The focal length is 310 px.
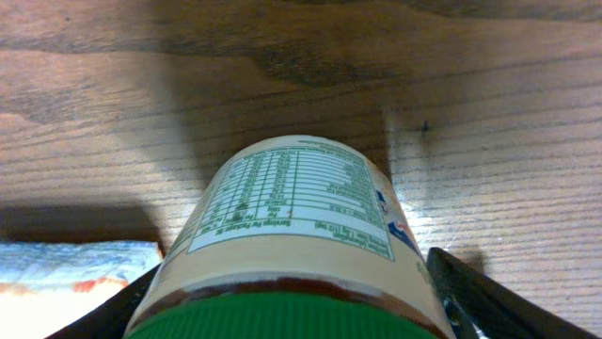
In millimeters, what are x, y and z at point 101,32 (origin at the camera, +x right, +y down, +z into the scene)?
(-55, -38, 85)

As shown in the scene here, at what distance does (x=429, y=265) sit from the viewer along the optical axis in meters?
0.087

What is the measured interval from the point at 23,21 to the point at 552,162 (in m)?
0.165

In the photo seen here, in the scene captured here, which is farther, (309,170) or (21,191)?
(21,191)

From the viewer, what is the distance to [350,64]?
0.088m

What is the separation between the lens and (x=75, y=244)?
116 millimetres

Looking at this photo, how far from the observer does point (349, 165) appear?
84 millimetres

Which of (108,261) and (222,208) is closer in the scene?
(222,208)

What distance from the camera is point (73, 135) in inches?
3.93

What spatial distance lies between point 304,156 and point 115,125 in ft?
0.208

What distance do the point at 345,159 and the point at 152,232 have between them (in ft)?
0.273

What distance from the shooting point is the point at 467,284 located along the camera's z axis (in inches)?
2.78

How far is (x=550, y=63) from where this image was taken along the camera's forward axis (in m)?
0.085

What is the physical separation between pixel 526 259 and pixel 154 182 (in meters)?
0.145

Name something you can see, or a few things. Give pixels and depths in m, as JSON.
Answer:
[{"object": "beige nutrition label", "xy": [293, 203], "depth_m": 0.065}]

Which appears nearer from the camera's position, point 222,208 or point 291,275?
point 291,275

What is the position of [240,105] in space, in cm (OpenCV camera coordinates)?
(-1.8, -1.9, 9.5)

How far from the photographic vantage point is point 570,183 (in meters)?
0.103
